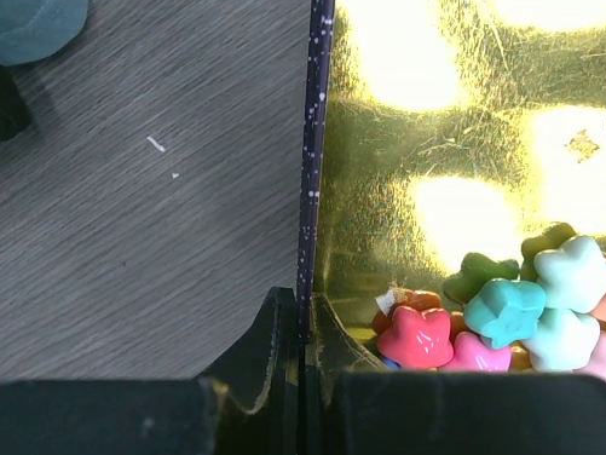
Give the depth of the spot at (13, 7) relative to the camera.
roughly 18.9 centimetres
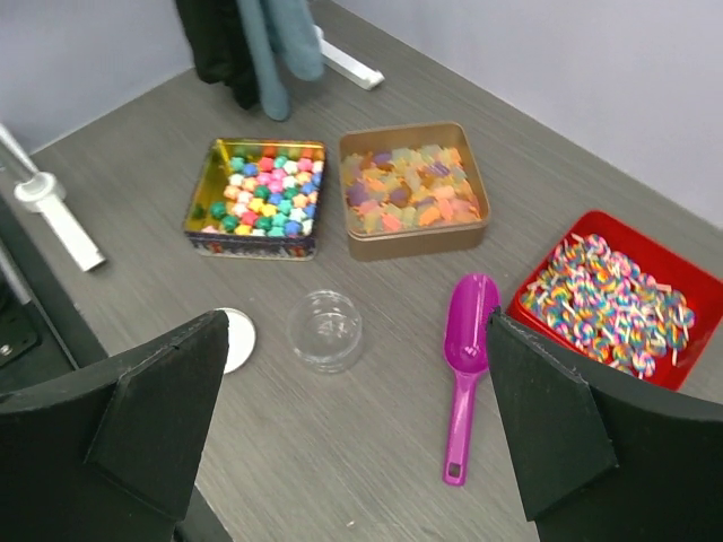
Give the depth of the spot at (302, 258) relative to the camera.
roughly 59.1 centimetres
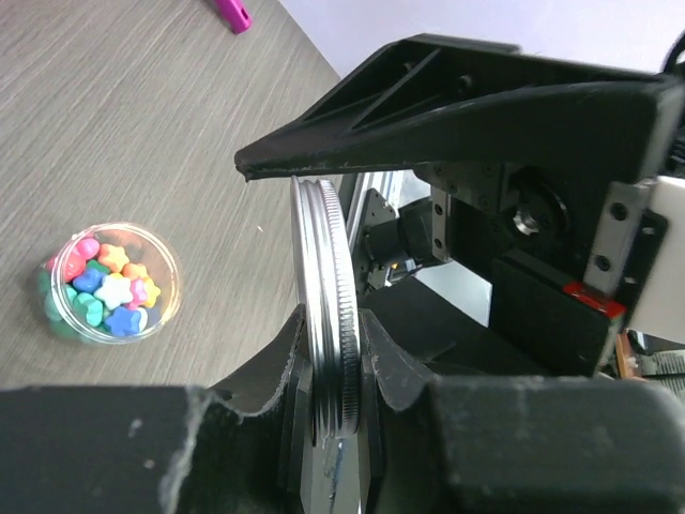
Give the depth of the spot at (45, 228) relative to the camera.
roughly 30.4 centimetres
